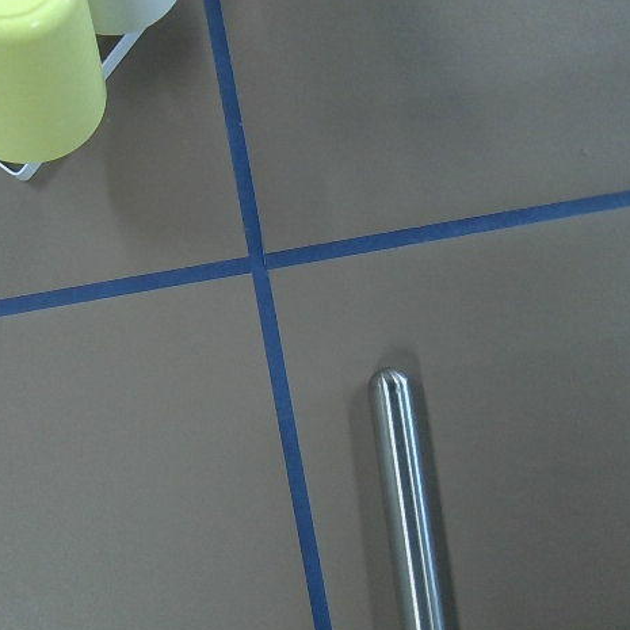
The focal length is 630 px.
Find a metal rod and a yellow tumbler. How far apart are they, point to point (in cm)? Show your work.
Metal rod: at (405, 497), depth ≈ 35.6 cm
Yellow tumbler: at (15, 61), depth ≈ 23.3 cm
Offset in the image plane ≈ 26.2 cm
Depth offset = 35.6 − 23.3 = 12.3 cm
Straight-line distance = √(offset in the image plane² + depth offset²) = √(26.2² + 12.3²) = 28.9 cm
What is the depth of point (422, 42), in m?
0.378
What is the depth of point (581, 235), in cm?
37.7
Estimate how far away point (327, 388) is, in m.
0.373
